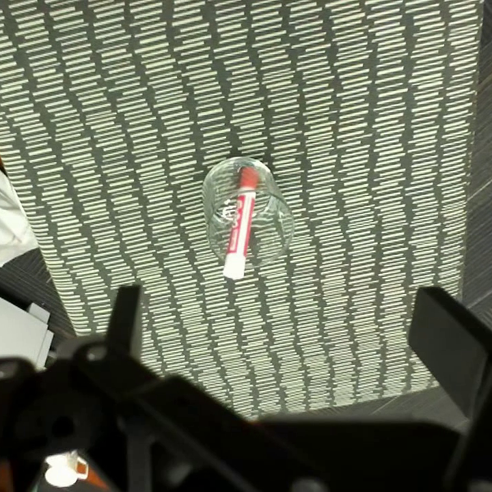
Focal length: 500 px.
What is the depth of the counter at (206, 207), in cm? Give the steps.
Physical size ≈ 48.0 cm
Edges: (25, 207), (465, 207)
Apparent size = 465 - 25 = 440 px
Distance = focal length × physical size / apparent size = 500 × 48.0 / 440 = 54.5 cm
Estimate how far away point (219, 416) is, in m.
0.087
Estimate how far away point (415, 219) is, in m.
0.560
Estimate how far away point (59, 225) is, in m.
0.542
